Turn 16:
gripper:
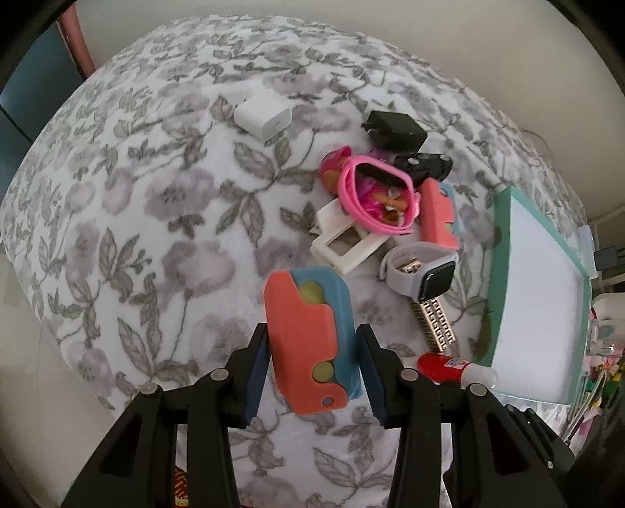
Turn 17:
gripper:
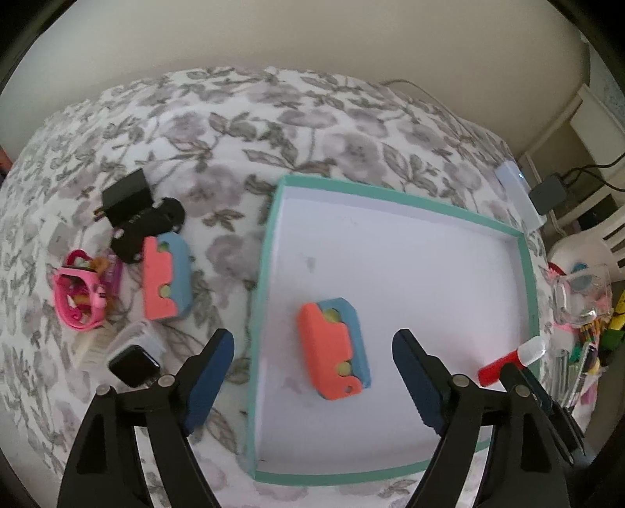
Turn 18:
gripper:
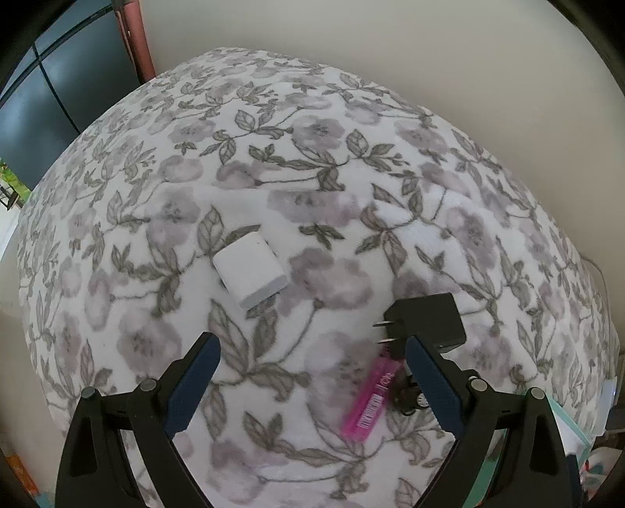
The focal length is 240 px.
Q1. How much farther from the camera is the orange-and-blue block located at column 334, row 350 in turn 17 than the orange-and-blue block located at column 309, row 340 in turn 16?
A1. 4.8 centimetres.

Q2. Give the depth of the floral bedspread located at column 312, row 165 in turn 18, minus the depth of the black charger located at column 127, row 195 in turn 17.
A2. 6.8 centimetres.

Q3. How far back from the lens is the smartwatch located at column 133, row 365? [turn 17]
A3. About 11.6 centimetres.

